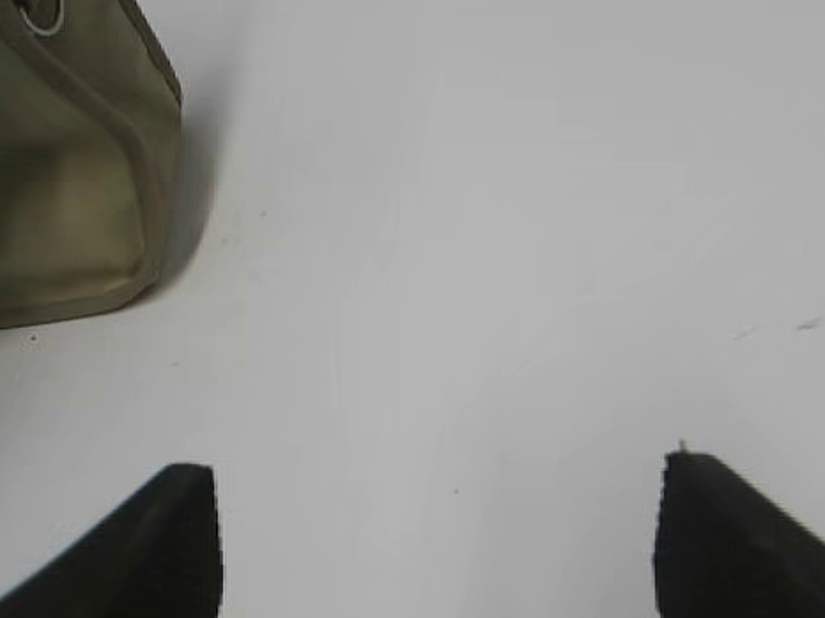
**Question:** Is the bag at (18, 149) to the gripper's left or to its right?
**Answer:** left

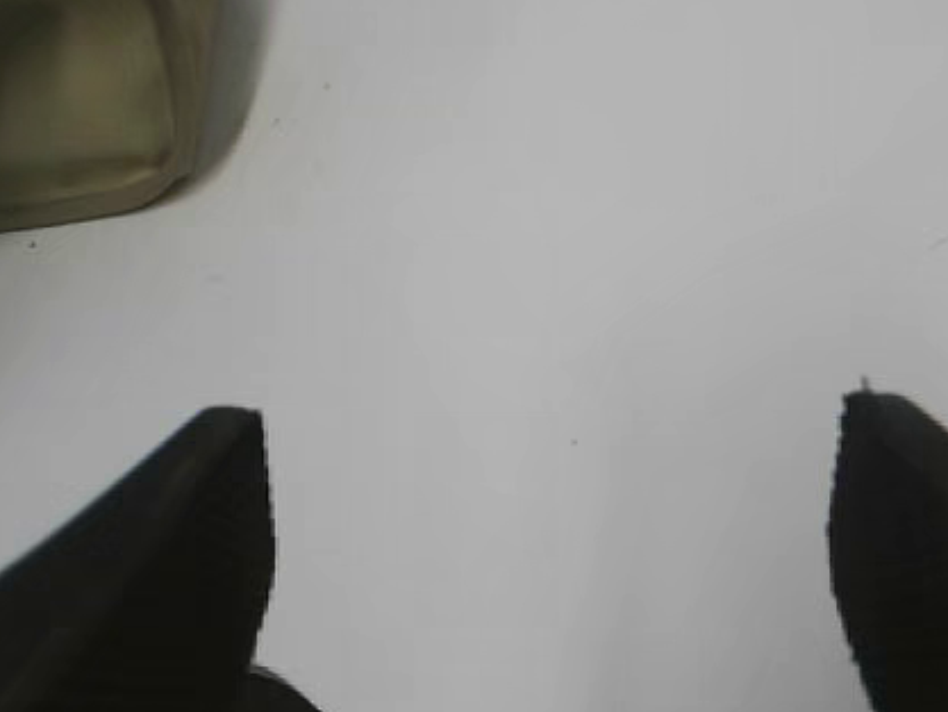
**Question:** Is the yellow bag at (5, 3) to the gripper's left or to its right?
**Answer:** left

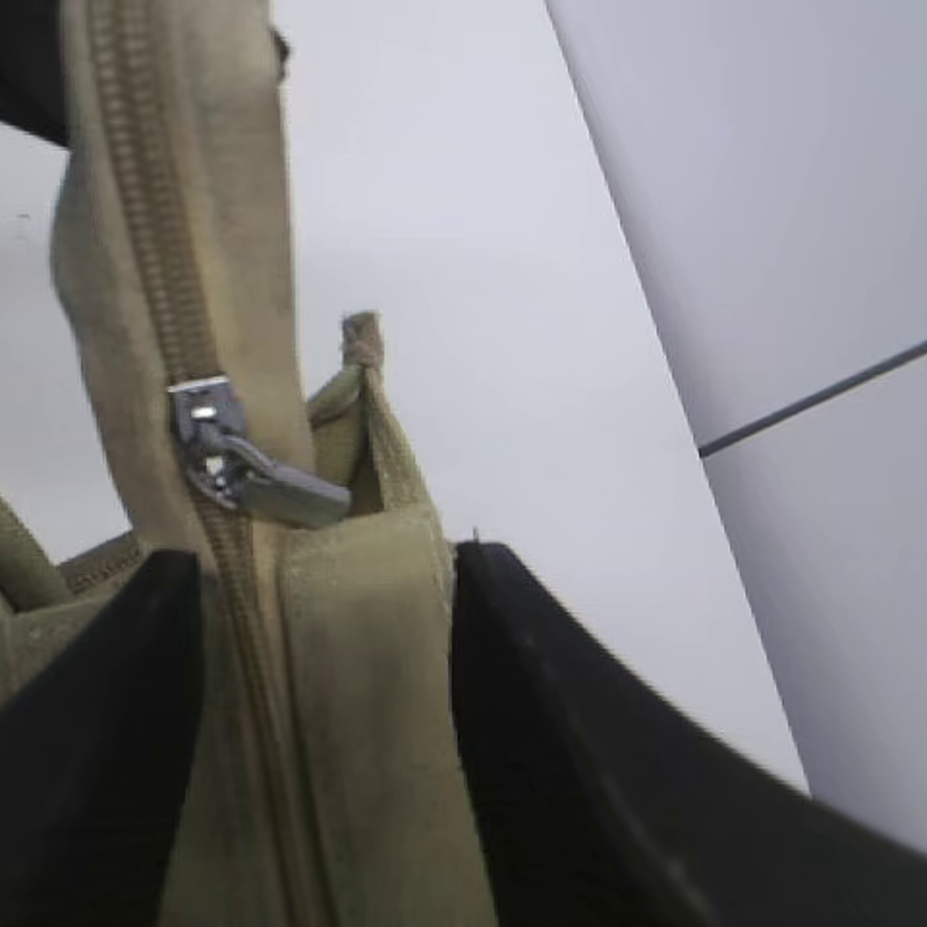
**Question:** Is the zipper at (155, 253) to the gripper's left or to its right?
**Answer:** left

